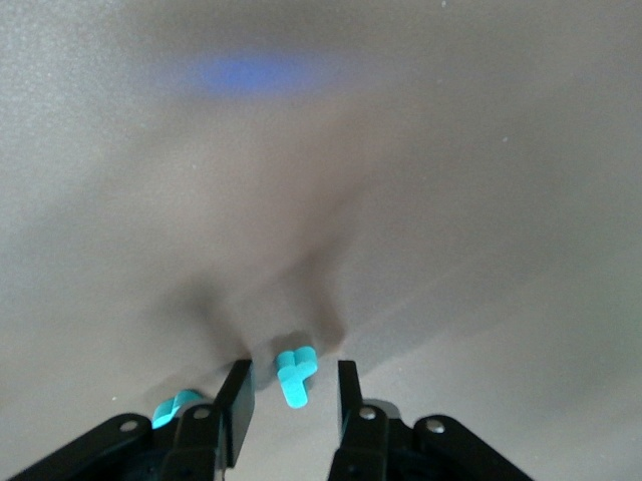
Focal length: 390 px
How far is pixel (415, 69) from me, looking through this camera?
[1] 167 mm
[2] 75 mm
[3] 51 mm
[4] 112 mm
[4]
For this photo, is pixel (563, 325) or pixel (15, 107) closer to the camera?
[1] pixel (563, 325)
[2] pixel (15, 107)
[2]
What depth does the camera see pixel (329, 414) at?
[1] 84 mm
[2] 179 mm
[2]
Please report the distance between the lens and pixel (497, 464).
[1] 156 mm
[2] 34 mm
[3] 94 mm
[4] 56 mm
[3]
Of the two, pixel (187, 31) and pixel (561, 234), which one is farther back?
[1] pixel (561, 234)
[2] pixel (187, 31)
[1]
If you stretched a string from pixel (563, 325) straight to pixel (329, 414), how long would it be?
[1] 247 mm
[2] 114 mm
[3] 168 mm
[4] 364 mm
[2]
distance from pixel (497, 464) to pixel (187, 31)?
[1] 133 mm
[2] 75 mm
[1]
